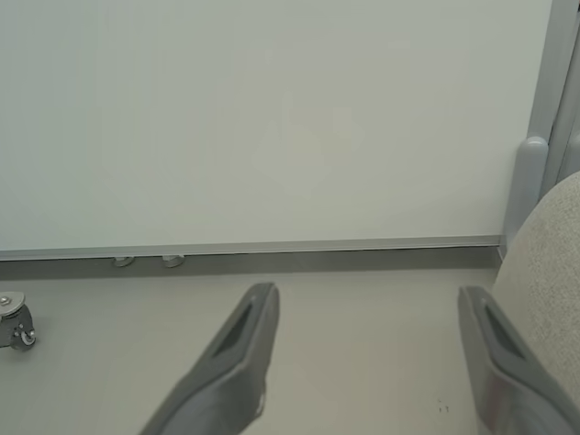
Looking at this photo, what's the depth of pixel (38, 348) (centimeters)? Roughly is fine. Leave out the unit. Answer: 75
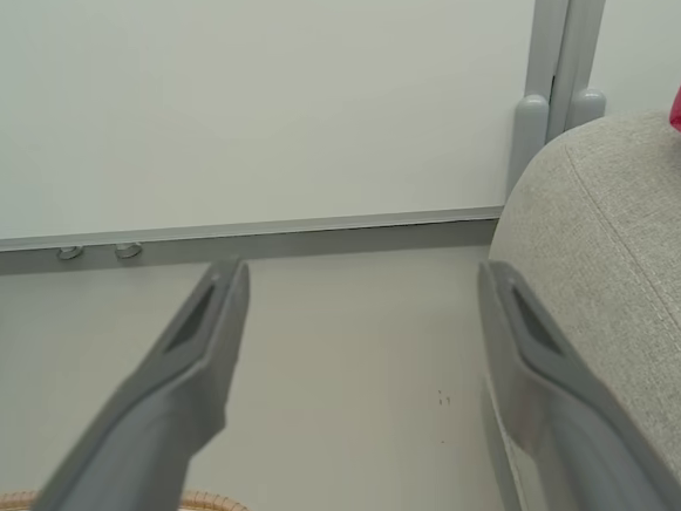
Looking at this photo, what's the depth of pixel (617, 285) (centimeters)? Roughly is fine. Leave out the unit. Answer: 32
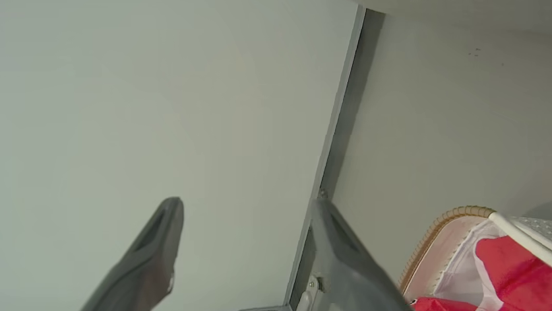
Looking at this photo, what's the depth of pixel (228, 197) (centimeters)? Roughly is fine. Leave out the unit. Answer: 86
